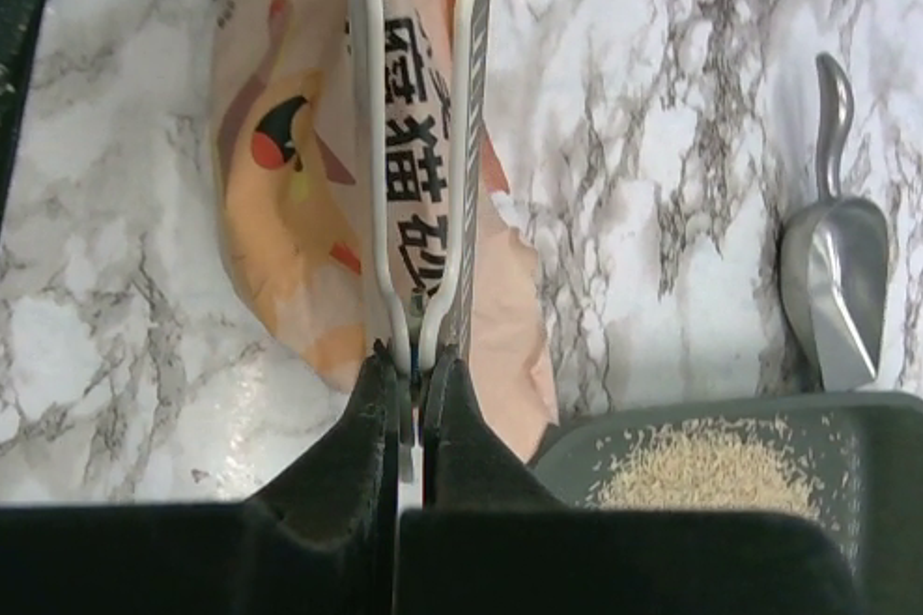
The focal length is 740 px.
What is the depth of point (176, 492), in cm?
37.6
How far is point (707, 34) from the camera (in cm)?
48.4
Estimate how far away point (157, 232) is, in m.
0.364
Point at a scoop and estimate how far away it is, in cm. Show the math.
Pixel: (836, 240)
Edge pixels: (791, 221), (886, 221)
Span in pixels = 886 − 791 = 95 px
Physical span ≈ 6.7 cm
Depth = focal length × physical span ÷ span in pixels = 740 × 6.7 ÷ 95 = 52.2 cm
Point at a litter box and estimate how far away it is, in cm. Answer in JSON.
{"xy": [873, 445], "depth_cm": 54.8}
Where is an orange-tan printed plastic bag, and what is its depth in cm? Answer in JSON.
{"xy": [284, 131], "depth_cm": 28.9}
